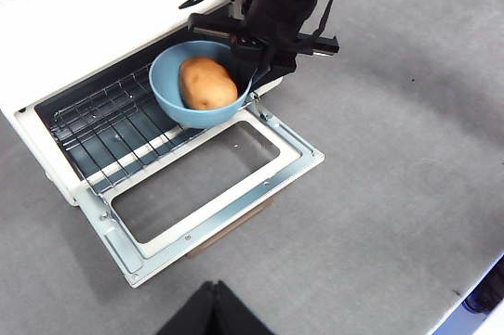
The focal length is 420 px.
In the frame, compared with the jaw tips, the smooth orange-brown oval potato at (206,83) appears higher.
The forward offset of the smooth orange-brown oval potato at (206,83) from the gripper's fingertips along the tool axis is 43.3 cm.
